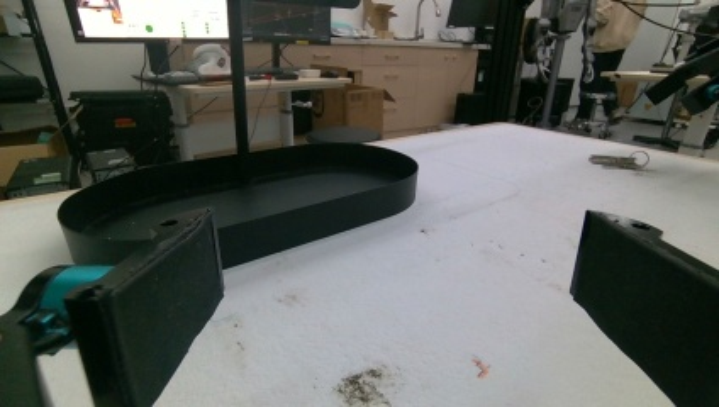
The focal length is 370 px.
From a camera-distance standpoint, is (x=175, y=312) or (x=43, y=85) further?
(x=43, y=85)

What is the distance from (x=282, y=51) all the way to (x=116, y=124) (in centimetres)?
111.1

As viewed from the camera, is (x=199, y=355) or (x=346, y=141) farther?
(x=346, y=141)

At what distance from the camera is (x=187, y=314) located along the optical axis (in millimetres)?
77

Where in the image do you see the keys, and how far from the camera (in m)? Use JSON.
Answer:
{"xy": [619, 161], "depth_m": 0.506}

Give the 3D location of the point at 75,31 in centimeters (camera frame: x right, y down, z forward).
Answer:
(-102.1, -61.9, 131.2)

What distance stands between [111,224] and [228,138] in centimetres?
171.2

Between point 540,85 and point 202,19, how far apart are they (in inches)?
118.89

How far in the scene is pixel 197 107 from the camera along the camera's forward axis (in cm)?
184.8

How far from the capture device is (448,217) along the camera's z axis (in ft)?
1.067

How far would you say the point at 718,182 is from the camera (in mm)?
438

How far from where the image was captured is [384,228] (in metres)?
0.305

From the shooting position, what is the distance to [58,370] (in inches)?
6.45

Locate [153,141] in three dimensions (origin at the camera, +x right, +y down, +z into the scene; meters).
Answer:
(-1.302, -0.392, 2.313)

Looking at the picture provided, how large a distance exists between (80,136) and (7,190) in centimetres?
127.5

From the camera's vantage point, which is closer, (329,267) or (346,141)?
(329,267)

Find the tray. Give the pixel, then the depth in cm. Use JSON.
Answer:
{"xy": [256, 194], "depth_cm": 36.7}

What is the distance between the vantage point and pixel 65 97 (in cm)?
242.0

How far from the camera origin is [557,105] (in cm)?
363.2
